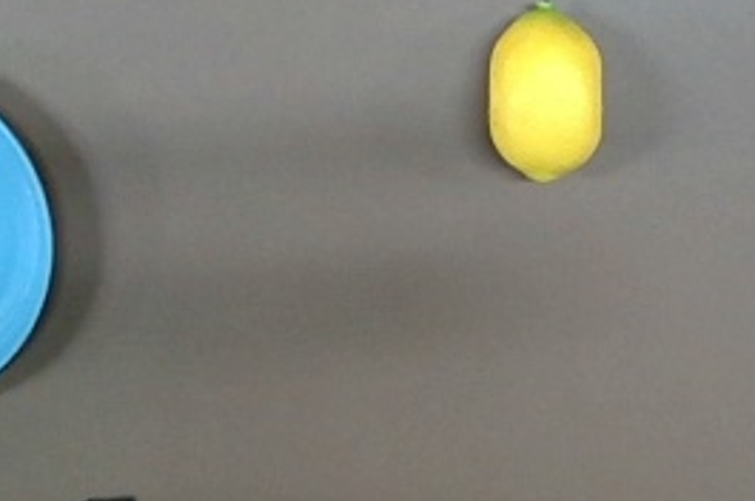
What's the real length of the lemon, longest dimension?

about 9.2cm

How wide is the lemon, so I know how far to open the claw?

about 5.5cm

